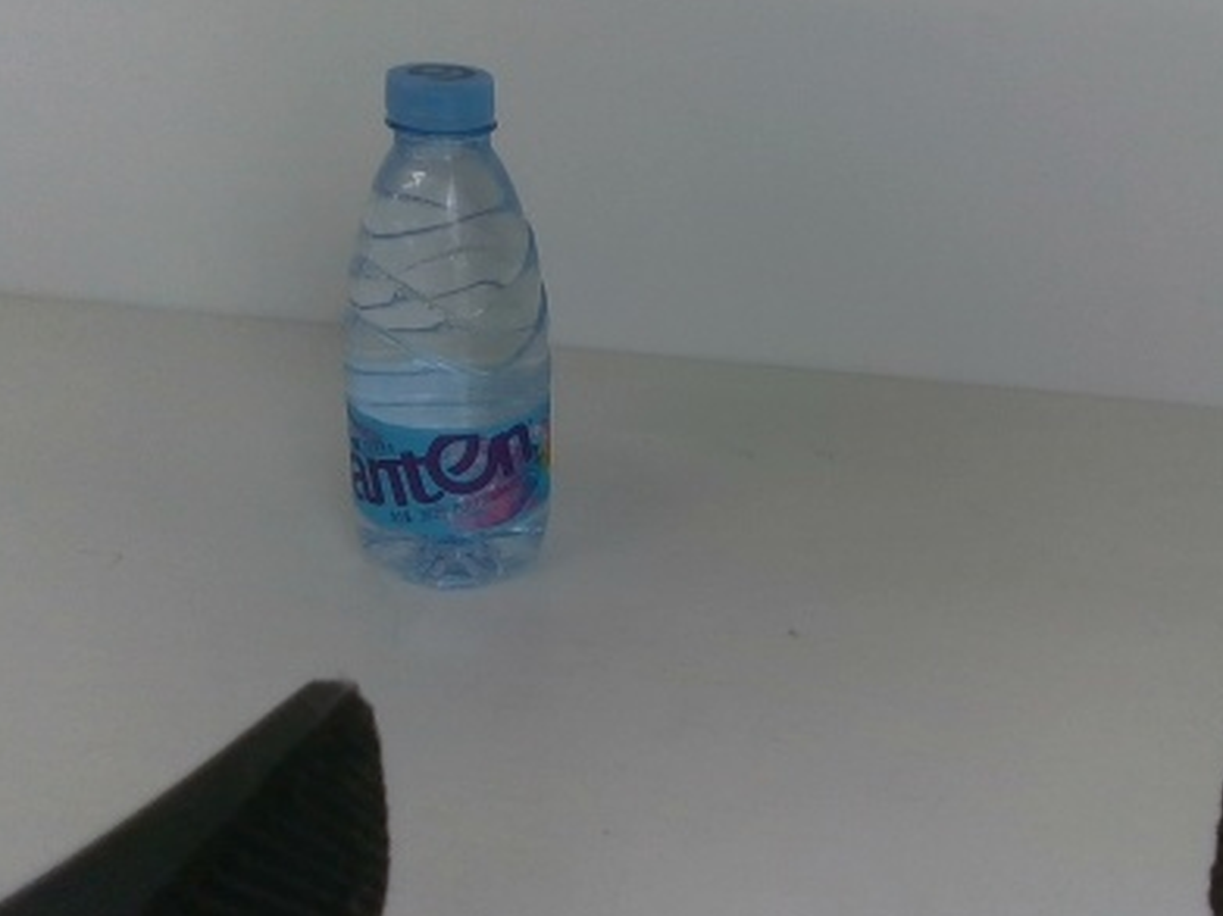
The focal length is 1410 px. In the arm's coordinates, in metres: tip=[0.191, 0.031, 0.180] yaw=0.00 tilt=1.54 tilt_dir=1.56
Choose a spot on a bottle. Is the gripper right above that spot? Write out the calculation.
Bottle: at (448, 307)
Going straight down, the gripper lands: below the image
Error right in the image ≈ -0.093 m
Error up in the image ≈ 0.322 m
Image right, in the arm's axes = (cos(yaw), sin(yaw)) = (cos(0.00), sin(0.00)) = (1.000, 0.000)
Image up, in the arm's axes = (-sin(yaw), cos(yaw)) = (0.000, 1.000)
Move = error right × image right + error up × image up = -0.093 × (1.000, 0.000) + 0.322 × (0.000, 1.000) = (-0.093, 0.322) m
Target = tip + move = (0.191, 0.031) + (-0.093, 0.322) = (0.098, 0.353) m
Length of the move = √((-0.093)² + 0.322²) = 0.335 m
Lined up (within 0.02 m)? 0.335 ≥ 0.02, so no
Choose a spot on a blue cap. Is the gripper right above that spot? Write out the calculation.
Blue cap: at (436, 95)
Going straight down, the gripper lands: below the image
Error right in the image ≈ -0.098 m
Error up in the image ≈ 0.332 m
Image right, in the arm's axes = (cos(yaw), sin(yaw)) = (cos(0.00), sin(0.00)) = (1.000, 0.000)
Image up, in the arm's axes = (-sin(yaw), cos(yaw)) = (0.000, 1.000)
Move = error right × image right + error up × image up = -0.098 × (1.000, 0.000) + 0.332 × (0.000, 1.000) = (-0.098, 0.332) m
Target = tip + move = (0.191, 0.031) + (-0.098, 0.332) = (0.093, 0.363) m
Length of the move = √((-0.098)² + 0.332²) = 0.346 m
Lined up (within 0.02 m)? 0.346 ≥ 0.02, so no
